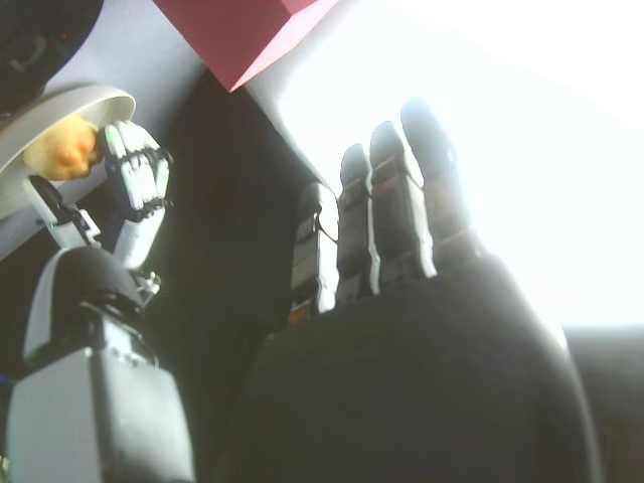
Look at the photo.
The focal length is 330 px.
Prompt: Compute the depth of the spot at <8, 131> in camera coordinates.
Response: Roughly 226 mm from the viewpoint.

